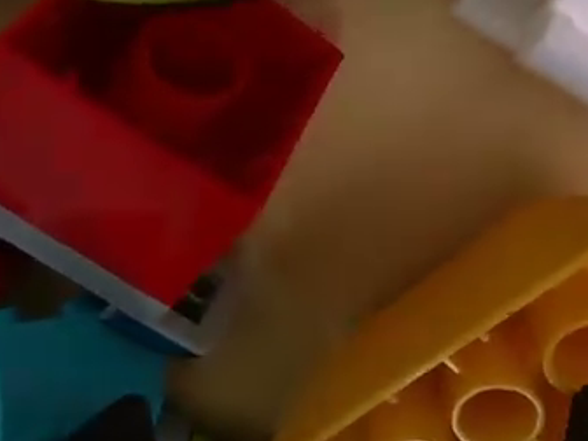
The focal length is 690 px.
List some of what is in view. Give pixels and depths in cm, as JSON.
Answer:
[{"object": "yellow-orange brick", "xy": [492, 385], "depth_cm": 9.2}, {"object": "red sloped brick", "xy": [142, 149], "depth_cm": 7.5}]

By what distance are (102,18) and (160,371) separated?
6.3 centimetres

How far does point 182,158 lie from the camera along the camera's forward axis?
0.07 m

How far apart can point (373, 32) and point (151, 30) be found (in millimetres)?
32

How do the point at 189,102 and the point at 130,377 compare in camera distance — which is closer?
the point at 189,102

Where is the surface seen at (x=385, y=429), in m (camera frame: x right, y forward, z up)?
(0.014, 0.101, -0.031)

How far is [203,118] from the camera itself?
3.19 inches

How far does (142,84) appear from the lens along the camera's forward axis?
0.258 ft

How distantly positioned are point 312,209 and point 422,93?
26 mm

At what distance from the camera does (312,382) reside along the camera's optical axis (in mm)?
122

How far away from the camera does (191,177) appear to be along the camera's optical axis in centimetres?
7.6

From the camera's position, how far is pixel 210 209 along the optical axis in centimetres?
7.8

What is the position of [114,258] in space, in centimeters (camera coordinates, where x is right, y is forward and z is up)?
(-2.3, 9.2, -0.5)

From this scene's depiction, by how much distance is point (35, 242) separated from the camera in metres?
0.10

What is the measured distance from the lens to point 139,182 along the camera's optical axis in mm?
79

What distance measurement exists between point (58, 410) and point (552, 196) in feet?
0.26

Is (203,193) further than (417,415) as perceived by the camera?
No
